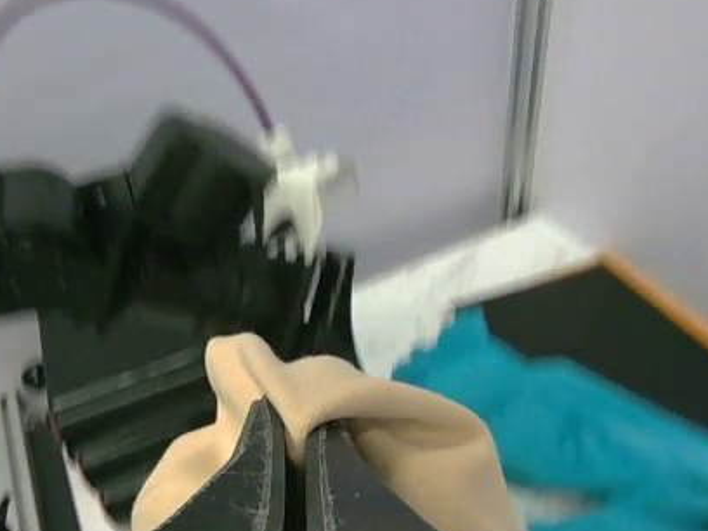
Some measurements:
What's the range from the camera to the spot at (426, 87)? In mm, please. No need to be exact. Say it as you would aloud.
Eight hundred fifty-three millimetres.
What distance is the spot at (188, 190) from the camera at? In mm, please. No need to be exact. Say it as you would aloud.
Three hundred fifty-nine millimetres.
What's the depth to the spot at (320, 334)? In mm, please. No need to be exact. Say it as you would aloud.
Four hundred fifty-two millimetres.
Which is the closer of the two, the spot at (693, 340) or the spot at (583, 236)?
The spot at (693, 340).
